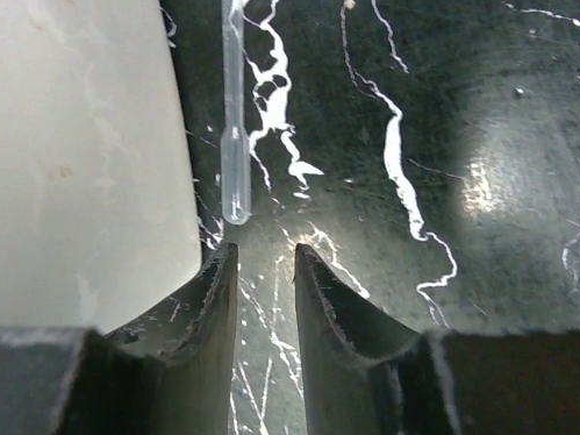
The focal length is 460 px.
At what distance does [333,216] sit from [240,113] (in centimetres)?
5.7

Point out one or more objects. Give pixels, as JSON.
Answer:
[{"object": "thin transparent tube", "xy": [234, 90]}]

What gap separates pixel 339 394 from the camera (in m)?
0.06

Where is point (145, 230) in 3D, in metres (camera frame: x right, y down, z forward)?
(-0.067, 0.006, 0.208)

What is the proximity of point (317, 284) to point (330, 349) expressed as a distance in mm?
36

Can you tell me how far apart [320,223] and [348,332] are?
110 mm

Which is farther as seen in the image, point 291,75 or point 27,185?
point 27,185

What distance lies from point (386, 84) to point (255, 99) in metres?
0.05

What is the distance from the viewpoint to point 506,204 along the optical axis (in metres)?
0.17

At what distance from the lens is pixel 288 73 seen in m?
0.17

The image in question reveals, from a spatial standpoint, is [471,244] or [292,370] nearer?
[471,244]

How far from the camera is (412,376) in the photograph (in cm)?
4.3

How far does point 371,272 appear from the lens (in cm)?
18.9

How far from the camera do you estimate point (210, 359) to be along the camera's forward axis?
0.287 feet

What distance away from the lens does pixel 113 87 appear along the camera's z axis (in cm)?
19.4

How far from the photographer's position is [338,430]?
0.07 metres

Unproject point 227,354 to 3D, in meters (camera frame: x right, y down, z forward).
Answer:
(-0.016, 0.035, 0.119)

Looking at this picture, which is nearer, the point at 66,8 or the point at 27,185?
the point at 66,8
